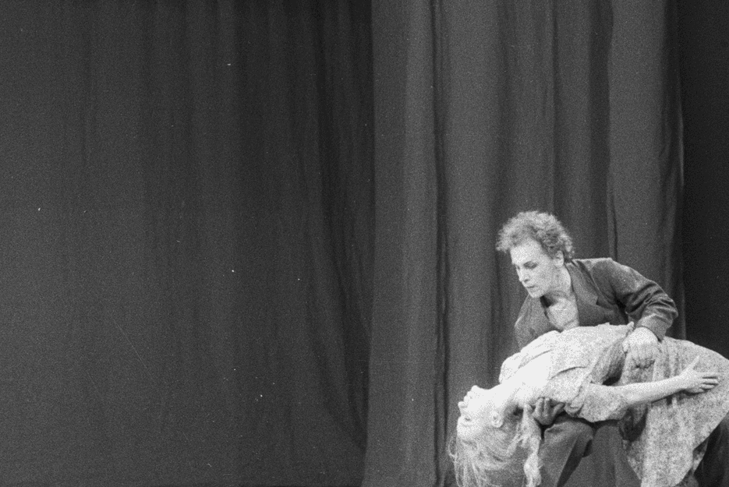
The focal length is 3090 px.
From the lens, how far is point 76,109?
550 inches

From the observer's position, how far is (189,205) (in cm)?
1407

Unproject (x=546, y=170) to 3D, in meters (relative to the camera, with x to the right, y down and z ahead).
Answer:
(0.77, -0.31, 13.00)

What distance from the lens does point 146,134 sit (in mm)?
14047

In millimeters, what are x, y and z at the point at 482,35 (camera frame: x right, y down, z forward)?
(490, -867, 12858)

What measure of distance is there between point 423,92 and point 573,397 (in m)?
5.81

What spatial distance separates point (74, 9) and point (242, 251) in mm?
1330

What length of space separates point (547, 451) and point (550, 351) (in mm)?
239

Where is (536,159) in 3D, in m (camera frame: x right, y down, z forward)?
(0.72, -0.35, 12.99)

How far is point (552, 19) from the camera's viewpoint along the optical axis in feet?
42.8

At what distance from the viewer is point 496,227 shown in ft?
42.3

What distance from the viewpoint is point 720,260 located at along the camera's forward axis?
1354cm

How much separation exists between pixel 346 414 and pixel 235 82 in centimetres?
160

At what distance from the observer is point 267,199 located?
1416 centimetres

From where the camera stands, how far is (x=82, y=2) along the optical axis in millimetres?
14017

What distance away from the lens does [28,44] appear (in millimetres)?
13974

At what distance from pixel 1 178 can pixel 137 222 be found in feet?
2.11

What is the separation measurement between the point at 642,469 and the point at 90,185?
6.83m
